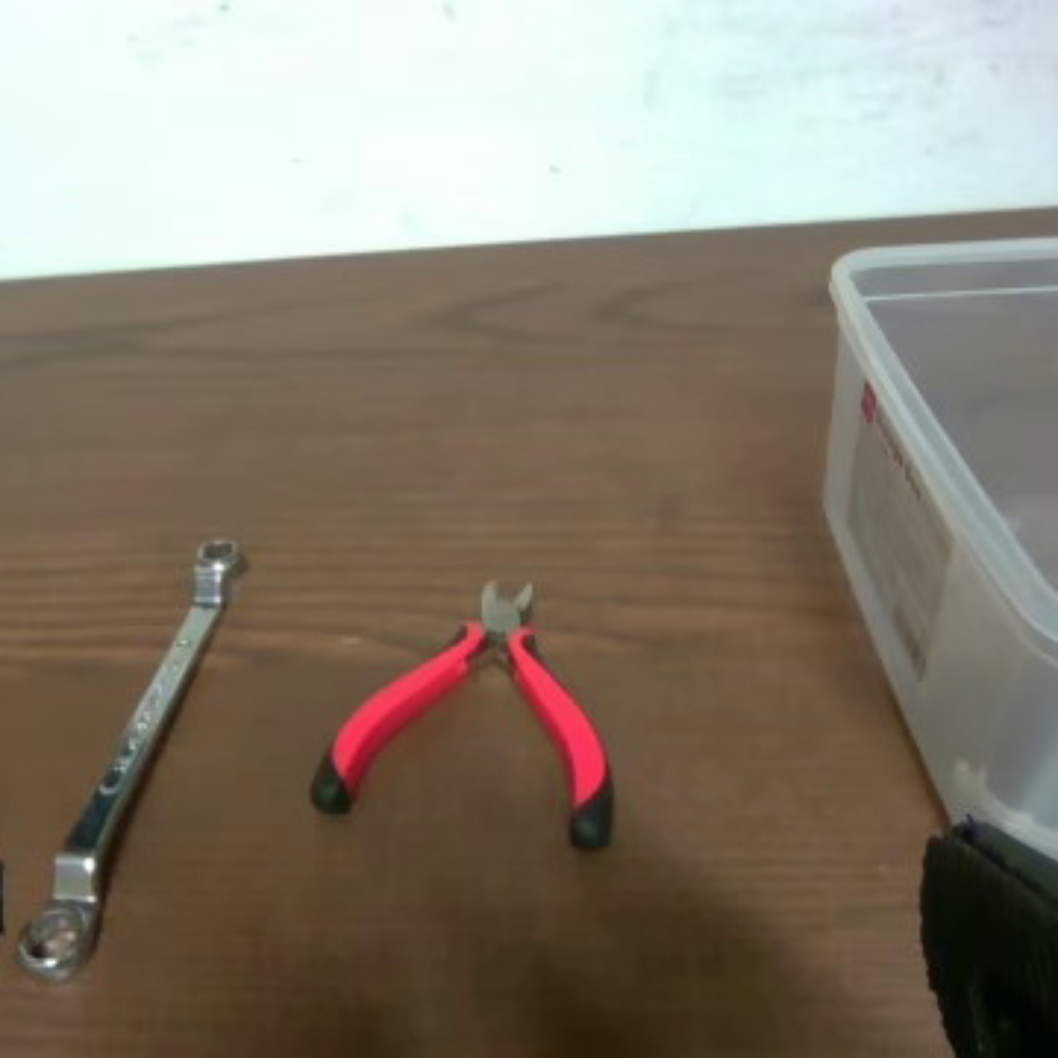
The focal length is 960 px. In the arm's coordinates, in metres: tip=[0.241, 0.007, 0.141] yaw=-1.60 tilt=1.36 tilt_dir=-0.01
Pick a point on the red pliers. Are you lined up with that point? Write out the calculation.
Red pliers: pixel (392, 706)
Going straight down, the gripper lands: below the picture
Gap right in the picture ~ -0.032 m
Gap up in the picture ~ 0.146 m
Picture right, in the arm's axes = (cos(yaw), sin(yaw)) = (cos(-1.60), sin(-1.60)) = (-0.029, -1.000)
Picture up, in the arm's axes = (-sin(yaw), cos(yaw)) = (1.000, -0.029)
Move = gap right * picture right + gap up * picture up = -0.032 * (-0.029, -1.000) + 0.146 * (1.000, -0.029) = (0.147, 0.028) m
Target = tip + move = (0.241, 0.007) + (0.147, 0.028) = (0.388, 0.035) m
Length of the move = sqrt(0.147**2 + 0.028**2) = 0.150 m
Lined up (within 0.02 m)? 0.150 >= 0.02, so no
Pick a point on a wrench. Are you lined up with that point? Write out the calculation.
Wrench: pixel (60, 936)
Going straight down, the gripper lands: below the picture
Gap right in the picture ~ -0.119 m
Gap up in the picture ~ 0.079 m
Picture right, in the arm's axes = (cos(yaw), sin(yaw)) = (cos(-1.60), sin(-1.60)) = (-0.029, -1.000)
Picture up, in the arm's axes = (-sin(yaw), cos(yaw)) = (1.000, -0.029)
Move = gap right * picture right + gap up * picture up = -0.119 * (-0.029, -1.000) + 0.079 * (1.000, -0.029) = (0.082, 0.117) m
Target = tip + move = (0.241, 0.007) + (0.082, 0.117) = (0.323, 0.124) m
Length of the move = sqrt(0.082**2 + 0.117**2) = 0.143 m
Lined up (within 0.02 m)? 0.143 >= 0.02, so no
